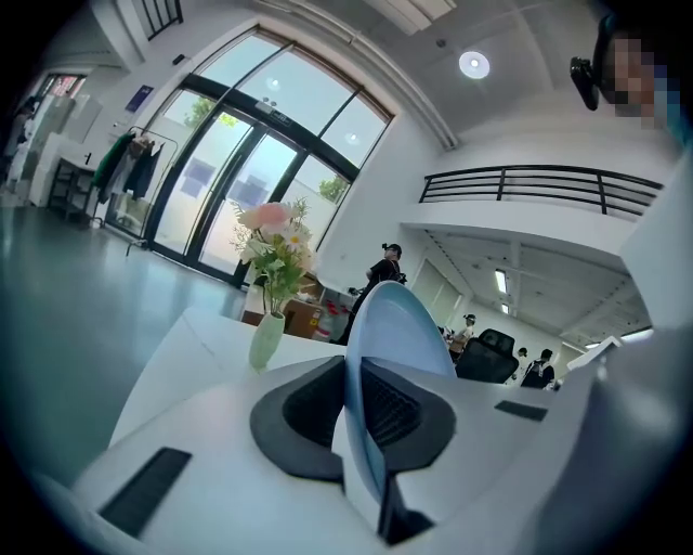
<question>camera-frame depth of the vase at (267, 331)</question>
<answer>about 0.29 m</answer>
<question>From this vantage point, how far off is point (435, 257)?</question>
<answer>about 3.82 m</answer>
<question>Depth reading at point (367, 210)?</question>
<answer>about 2.68 m</answer>
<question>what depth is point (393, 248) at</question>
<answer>about 2.01 m</answer>
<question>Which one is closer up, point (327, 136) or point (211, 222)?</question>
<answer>point (211, 222)</answer>
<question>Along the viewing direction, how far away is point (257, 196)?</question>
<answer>about 2.09 m</answer>
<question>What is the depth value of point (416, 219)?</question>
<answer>about 2.75 m</answer>
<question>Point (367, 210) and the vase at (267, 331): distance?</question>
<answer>about 2.75 m</answer>
